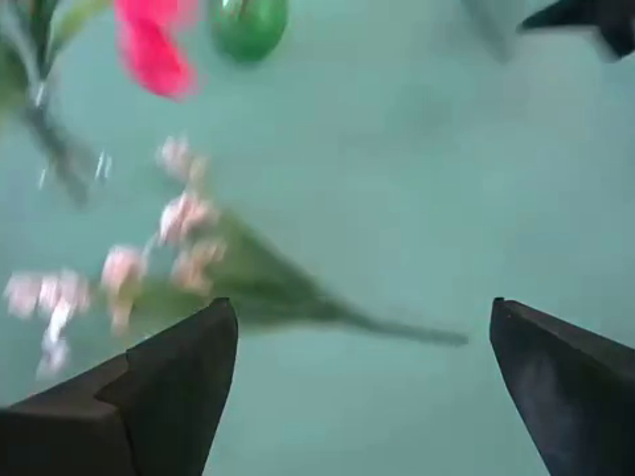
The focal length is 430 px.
Say which is more distant from the camera: pixel [216, 79] or pixel [487, 41]. Answer: pixel [487, 41]
i need the depth for pixel [461, 250]
I need it in centimetres. Answer: 44.1 centimetres
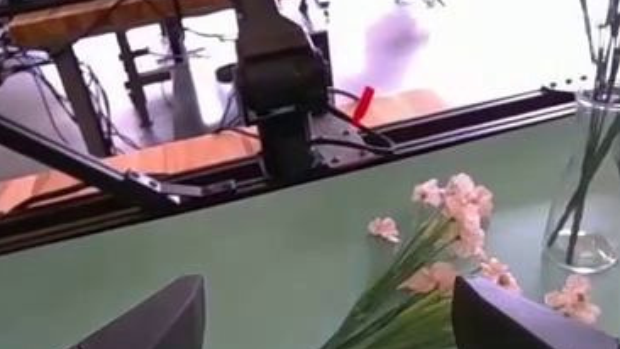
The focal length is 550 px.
Say which is more distant from the camera: pixel [465, 4] or pixel [107, 193]. Answer: pixel [465, 4]
i need the depth for pixel [180, 236]
I need it in centimetres. Answer: 52.1 centimetres
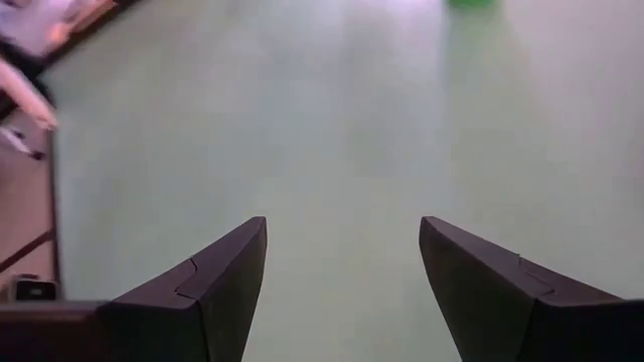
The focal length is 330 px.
Say which is more distant from the camera: pixel [61, 104] or pixel [553, 274]. Answer: pixel [61, 104]
i need the depth for pixel [541, 247]
I need it in centimetres. Answer: 22.0 centimetres
